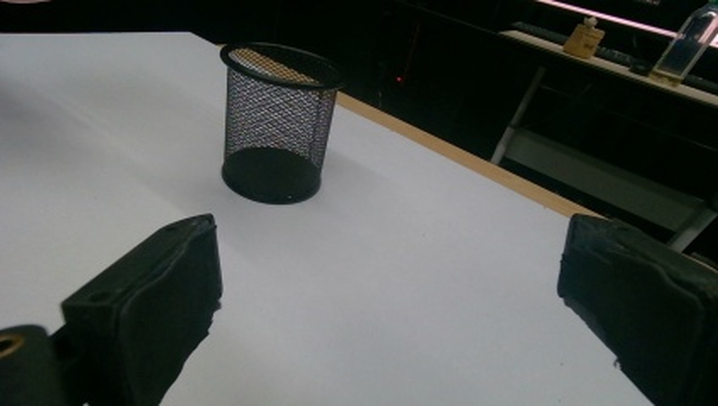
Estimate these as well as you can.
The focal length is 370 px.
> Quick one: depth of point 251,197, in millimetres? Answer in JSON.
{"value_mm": 285}
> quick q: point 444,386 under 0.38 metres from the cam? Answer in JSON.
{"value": true}
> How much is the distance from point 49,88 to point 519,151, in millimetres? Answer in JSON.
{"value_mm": 1635}
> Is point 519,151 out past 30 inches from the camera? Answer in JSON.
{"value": true}
